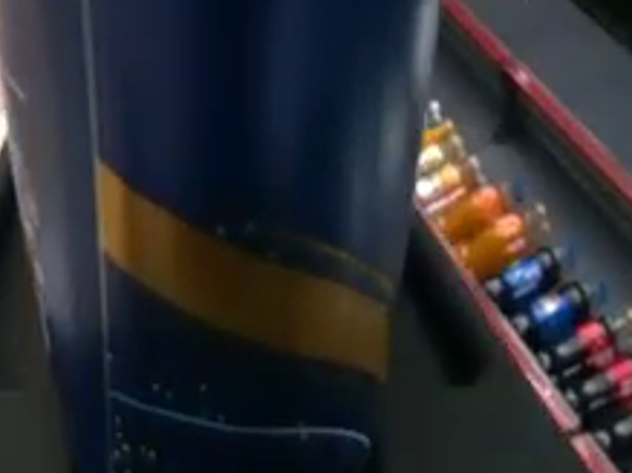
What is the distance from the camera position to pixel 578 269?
1.969 m

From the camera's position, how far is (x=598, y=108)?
2102 millimetres

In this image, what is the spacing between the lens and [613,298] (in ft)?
6.333

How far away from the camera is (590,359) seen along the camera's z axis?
6.095ft

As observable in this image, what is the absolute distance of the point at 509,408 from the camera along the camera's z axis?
0.083 m

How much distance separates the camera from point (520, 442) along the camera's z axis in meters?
0.080

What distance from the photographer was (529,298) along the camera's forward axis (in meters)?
1.929

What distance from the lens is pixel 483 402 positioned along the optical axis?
8.3cm
